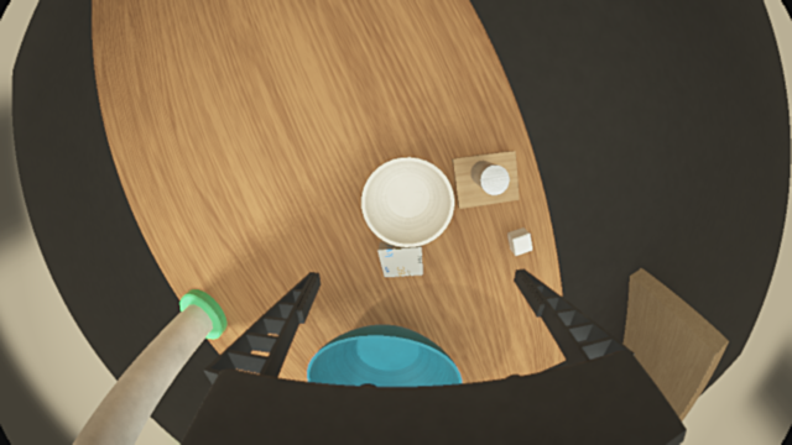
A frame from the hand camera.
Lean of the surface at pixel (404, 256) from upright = 63°
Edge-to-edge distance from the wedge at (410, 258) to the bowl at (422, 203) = 0.8 centimeters
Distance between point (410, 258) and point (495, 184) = 12.3 centimeters
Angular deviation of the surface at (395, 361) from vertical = 90°
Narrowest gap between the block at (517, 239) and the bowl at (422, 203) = 8.0 centimeters
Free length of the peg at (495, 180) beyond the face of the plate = 4.3 centimeters
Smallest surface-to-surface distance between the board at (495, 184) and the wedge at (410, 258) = 5.5 centimeters
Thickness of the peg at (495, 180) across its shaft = 2.7 centimeters
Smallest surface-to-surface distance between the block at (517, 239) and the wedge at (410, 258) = 10.1 centimeters
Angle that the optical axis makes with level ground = 71°
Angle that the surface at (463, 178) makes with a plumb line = 88°
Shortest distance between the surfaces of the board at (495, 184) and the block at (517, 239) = 3.7 centimeters
